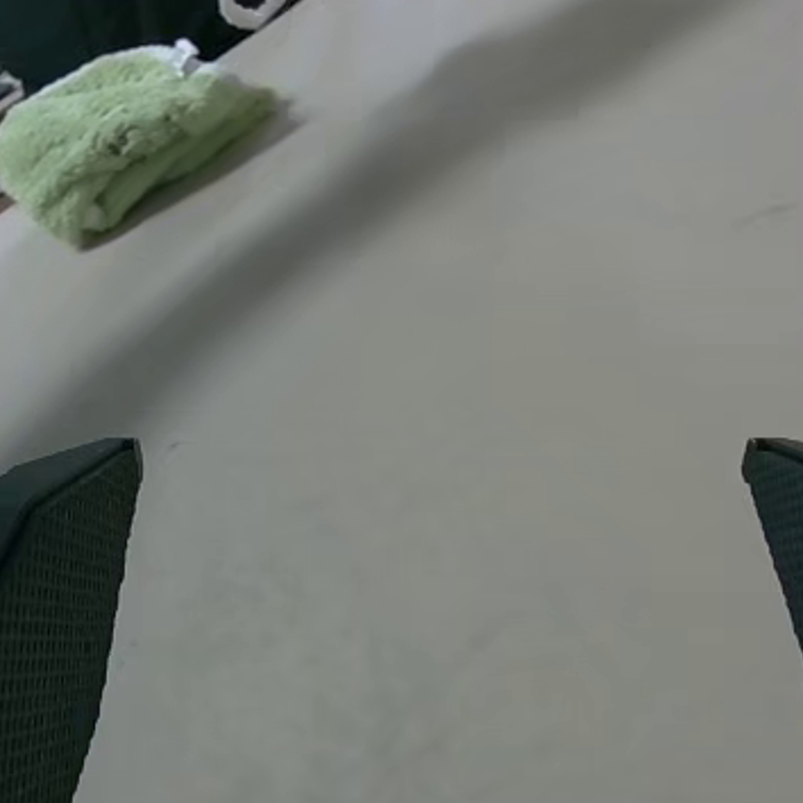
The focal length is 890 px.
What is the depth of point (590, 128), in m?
0.356
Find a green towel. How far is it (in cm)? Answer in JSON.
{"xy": [146, 114], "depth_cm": 48.1}
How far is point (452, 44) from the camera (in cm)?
50.0
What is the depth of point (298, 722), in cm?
20.3
